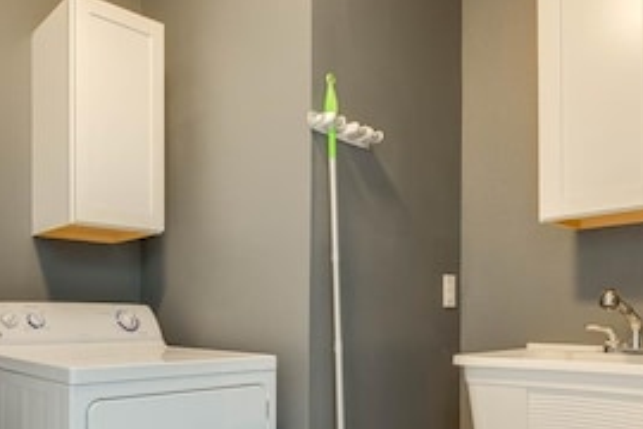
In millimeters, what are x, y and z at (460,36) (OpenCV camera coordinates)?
(462, -643, 2638)

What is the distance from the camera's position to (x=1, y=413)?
1.31 m

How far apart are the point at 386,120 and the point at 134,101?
33.3 inches

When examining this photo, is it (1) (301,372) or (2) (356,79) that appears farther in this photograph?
(2) (356,79)

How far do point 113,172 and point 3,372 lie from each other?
772 millimetres

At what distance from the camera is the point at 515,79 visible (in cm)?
248

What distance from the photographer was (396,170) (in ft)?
7.14

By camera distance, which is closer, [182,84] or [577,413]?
[577,413]

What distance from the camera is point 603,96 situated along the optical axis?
6.83 feet

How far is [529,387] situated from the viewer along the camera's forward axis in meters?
1.64

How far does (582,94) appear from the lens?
2.12m

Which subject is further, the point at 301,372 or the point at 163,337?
the point at 163,337

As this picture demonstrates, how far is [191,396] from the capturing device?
1.33 m

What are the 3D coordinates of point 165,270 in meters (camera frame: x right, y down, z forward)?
(-0.59, 0.20, 2.11)

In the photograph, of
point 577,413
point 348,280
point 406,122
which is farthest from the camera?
point 406,122

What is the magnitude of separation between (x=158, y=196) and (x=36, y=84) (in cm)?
58

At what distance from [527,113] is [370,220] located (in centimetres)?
76

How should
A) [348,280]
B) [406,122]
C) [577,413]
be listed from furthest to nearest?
1. [406,122]
2. [348,280]
3. [577,413]

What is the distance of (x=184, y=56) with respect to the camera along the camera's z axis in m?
2.20

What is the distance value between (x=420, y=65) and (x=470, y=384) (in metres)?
1.18

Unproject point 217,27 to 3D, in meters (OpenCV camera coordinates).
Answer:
(-0.38, -0.63, 2.11)

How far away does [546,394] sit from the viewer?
63.8 inches

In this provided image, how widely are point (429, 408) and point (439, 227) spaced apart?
2.19ft
